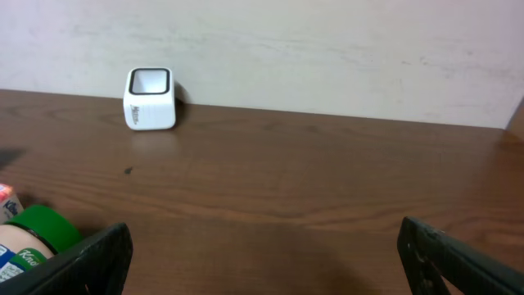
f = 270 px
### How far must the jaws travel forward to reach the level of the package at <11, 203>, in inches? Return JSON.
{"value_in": 5.9}

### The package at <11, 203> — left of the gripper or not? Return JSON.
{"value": true}

